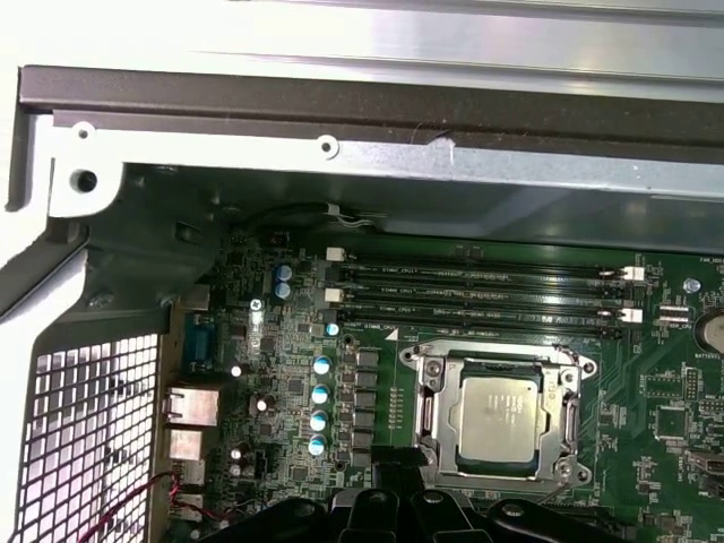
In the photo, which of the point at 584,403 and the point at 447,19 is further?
the point at 447,19

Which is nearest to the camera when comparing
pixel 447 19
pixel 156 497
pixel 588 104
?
pixel 588 104

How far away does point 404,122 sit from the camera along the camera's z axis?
8.8cm

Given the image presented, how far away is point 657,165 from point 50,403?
17.1cm

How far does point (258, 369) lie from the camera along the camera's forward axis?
0.777 ft

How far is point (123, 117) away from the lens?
91 mm

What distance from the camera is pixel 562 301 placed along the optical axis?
0.23 meters

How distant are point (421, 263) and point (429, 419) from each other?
3.19 inches

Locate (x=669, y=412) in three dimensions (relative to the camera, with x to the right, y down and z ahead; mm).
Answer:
(161, 71, 232)

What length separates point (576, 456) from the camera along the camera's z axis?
0.23 m

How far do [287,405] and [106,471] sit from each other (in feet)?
0.29

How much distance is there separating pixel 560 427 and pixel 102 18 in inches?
13.67

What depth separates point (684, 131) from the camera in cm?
8.7

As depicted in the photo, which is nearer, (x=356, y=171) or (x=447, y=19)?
(x=356, y=171)

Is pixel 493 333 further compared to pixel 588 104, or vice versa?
pixel 493 333

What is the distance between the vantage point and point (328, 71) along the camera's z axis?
265 millimetres

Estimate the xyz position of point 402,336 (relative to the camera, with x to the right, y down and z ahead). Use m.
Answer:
(0.021, 0.031, 0.236)

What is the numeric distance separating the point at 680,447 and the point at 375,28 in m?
0.29

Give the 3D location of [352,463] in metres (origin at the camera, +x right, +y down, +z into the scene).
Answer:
(-0.005, 0.095, 0.228)

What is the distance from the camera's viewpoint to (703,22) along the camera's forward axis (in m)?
0.26

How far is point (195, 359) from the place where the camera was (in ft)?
0.75

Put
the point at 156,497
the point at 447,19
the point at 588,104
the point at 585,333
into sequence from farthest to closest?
the point at 447,19, the point at 585,333, the point at 156,497, the point at 588,104

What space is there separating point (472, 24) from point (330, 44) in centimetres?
8.4
